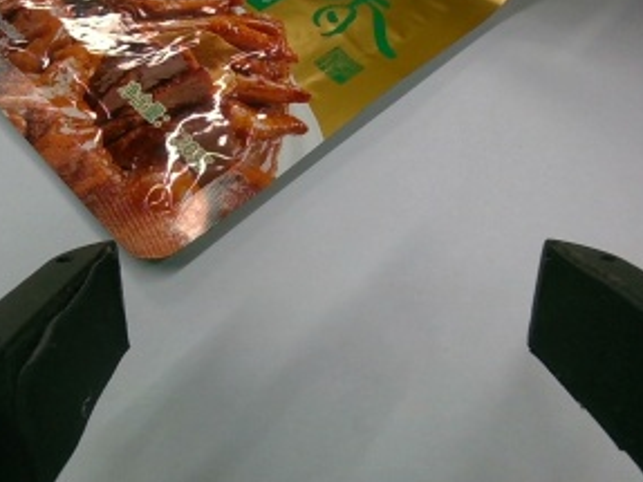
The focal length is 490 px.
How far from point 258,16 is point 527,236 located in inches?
4.93

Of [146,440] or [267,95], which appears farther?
[267,95]

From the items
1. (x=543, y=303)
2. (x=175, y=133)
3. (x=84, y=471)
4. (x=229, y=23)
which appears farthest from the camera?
(x=229, y=23)

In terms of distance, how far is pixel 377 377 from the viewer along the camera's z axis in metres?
0.13

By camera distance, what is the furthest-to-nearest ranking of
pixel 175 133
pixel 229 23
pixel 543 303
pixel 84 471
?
1. pixel 229 23
2. pixel 175 133
3. pixel 84 471
4. pixel 543 303

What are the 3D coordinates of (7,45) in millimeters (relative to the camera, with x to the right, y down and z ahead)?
(-119, -74, 174)

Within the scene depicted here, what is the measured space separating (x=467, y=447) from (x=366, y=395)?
0.03m

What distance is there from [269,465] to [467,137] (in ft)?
0.41

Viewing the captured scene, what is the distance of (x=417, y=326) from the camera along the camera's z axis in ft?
0.46

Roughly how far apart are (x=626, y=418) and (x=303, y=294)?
8.5 centimetres

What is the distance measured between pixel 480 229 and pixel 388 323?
45 millimetres

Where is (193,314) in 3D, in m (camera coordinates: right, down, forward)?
(-0.036, 0.021, 0.136)

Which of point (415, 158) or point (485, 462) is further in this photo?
point (415, 158)

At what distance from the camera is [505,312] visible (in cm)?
14.5

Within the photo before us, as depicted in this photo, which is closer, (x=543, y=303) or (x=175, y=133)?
(x=543, y=303)

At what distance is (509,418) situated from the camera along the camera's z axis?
0.13m

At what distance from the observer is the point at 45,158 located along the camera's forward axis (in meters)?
0.15

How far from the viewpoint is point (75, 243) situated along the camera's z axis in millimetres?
143

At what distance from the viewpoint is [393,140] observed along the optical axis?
0.568 ft

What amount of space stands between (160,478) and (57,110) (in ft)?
0.41

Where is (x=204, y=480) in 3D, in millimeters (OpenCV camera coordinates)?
(-28, 58, 116)

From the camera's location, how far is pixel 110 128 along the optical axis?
0.16 meters

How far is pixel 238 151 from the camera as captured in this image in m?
0.16
